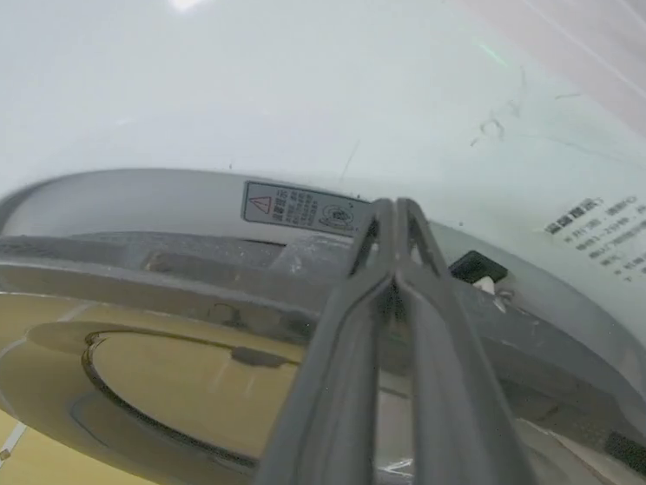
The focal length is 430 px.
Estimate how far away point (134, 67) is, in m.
0.127
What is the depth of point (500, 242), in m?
0.153
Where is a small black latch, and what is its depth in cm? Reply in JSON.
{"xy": [471, 267], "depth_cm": 15.6}
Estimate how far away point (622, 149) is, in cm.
11.9
